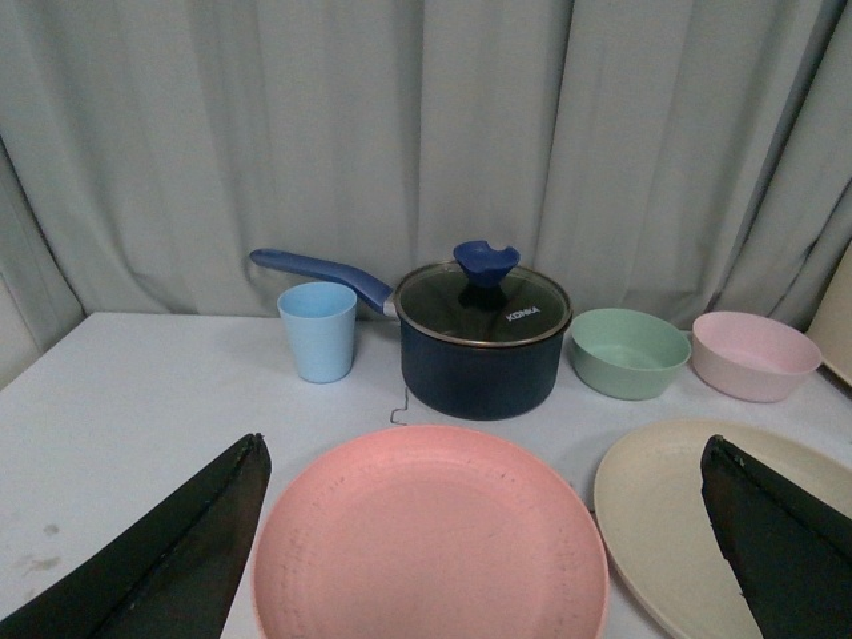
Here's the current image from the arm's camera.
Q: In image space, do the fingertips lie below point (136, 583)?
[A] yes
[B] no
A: B
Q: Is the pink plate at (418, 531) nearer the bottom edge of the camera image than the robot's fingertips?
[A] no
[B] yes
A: B
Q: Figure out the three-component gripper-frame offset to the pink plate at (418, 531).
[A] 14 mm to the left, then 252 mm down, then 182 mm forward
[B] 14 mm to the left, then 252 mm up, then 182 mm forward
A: A
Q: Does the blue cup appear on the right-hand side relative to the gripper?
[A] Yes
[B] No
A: B
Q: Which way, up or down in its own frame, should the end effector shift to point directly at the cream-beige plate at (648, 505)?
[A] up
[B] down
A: B
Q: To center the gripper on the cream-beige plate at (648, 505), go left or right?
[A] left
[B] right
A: B
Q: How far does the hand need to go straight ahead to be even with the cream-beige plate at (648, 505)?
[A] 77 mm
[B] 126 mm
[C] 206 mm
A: C
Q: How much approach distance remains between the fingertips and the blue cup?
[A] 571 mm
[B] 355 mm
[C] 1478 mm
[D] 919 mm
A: B
